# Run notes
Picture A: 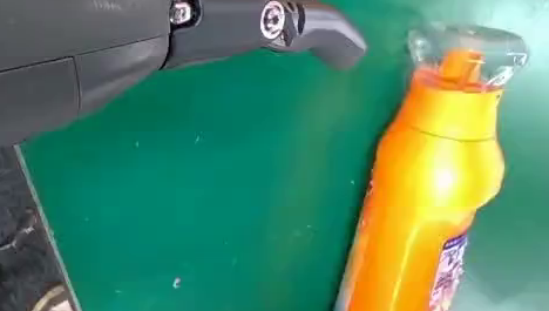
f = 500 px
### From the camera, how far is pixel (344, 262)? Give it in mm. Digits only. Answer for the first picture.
364

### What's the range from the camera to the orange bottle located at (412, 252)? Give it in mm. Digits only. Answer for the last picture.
314

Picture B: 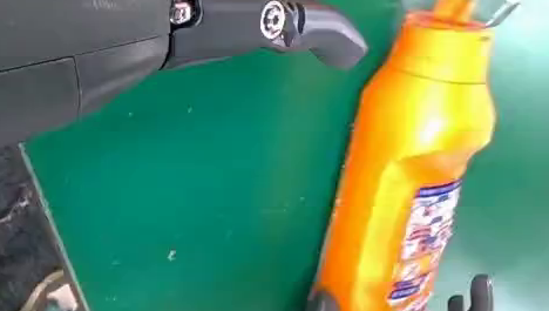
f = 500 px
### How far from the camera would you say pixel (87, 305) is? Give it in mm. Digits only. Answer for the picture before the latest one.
248

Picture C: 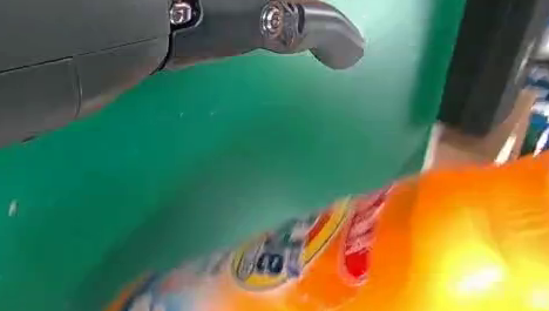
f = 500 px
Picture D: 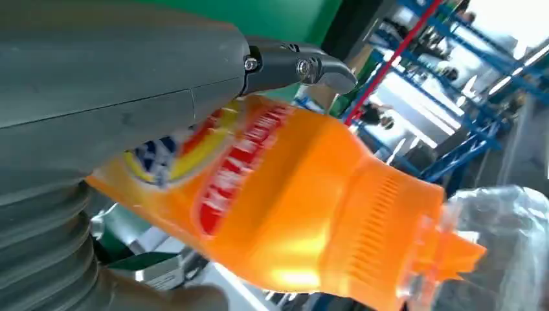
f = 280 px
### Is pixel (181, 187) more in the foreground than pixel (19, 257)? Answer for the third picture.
No

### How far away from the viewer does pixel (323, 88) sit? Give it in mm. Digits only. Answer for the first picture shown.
282

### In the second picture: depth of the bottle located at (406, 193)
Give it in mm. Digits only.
302

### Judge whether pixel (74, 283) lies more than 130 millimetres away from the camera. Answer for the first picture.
Yes

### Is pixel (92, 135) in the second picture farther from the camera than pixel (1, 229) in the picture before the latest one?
No

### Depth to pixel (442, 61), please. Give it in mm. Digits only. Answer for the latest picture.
2656

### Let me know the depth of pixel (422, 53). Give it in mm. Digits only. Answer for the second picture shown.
280

